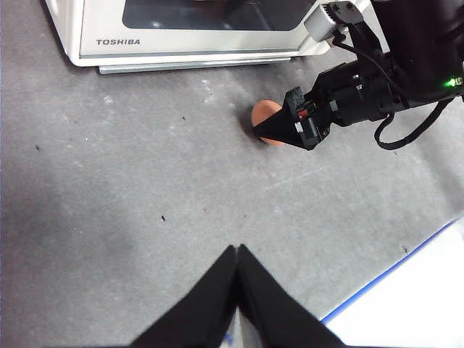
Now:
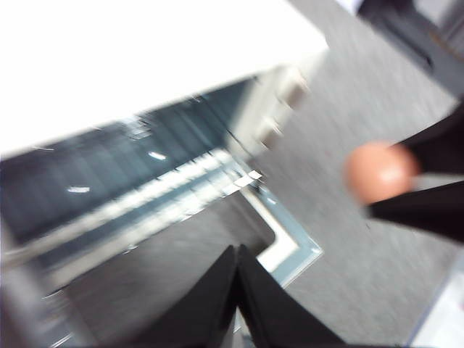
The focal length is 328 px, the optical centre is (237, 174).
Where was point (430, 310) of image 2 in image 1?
[438, 235]
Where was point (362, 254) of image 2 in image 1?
[387, 173]
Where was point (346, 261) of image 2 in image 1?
[372, 172]
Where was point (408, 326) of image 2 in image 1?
[417, 239]
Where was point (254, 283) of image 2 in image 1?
on the gripper
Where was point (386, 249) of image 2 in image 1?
[408, 176]
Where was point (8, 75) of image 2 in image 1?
out of view
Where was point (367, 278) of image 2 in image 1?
[389, 191]
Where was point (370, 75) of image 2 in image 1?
hidden
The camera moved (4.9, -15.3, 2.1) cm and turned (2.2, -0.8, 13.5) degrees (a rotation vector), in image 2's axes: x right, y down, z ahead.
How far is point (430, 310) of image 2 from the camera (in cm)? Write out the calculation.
Match in image 1: (438, 235)
Lens distortion: small
Corrected for the turn = (438, 235) rotated by (-2.2, 0.8, -13.5) degrees = (456, 199)
Disparity in y = 199 - 310 = -111 px
Pixels from centre = 199 - 174 = 25 px
Depth = (focal length * move down - pixels from centre * move ahead) / disparity = (328 * (-15.3) - 25 * 2.1) / (-111) = (-5018.4 - 52.5) / (-111) = -5070.9 / (-111) = 45.7 cm
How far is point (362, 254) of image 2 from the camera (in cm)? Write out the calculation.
Match in image 1: (387, 173)
Lens distortion: small
Corrected for the turn = (387, 173) rotated by (-2.2, 0.8, -13.5) degrees = (389, 150)
Disparity in y = 150 - 254 = -104 px
Pixels from centre = 150 - 174 = -24 px
Depth = (focal length * move down - pixels from centre * move ahead) / disparity = (328 * (-15.3) - (-24) * 2.1) / (-104) = (-5018.4 - (-50.4)) / (-104) = -4968 / (-104) = 47.8 cm
